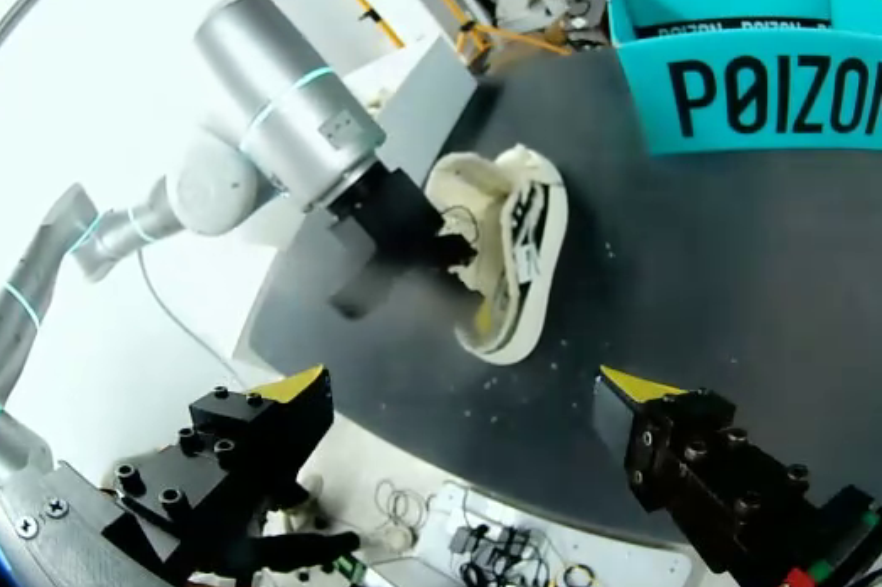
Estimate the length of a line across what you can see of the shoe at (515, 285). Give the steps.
True span ≈ 19.5 cm
Edge pixels: (490, 159), (529, 356)
Apparent span = √((529 - 490)² + (356 - 159)²) = 201 px
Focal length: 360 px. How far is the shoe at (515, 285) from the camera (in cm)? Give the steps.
Depth = focal length × true span / apparent span = 360 × 19.5 / 201 = 34.9 cm
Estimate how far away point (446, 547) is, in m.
0.803
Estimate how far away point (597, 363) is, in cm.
30.0
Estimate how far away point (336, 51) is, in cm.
172.0
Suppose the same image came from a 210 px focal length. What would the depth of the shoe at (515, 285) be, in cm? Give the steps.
Depth = focal length × true span / apparent span = 210 × 19.5 / 201 = 20.4 cm
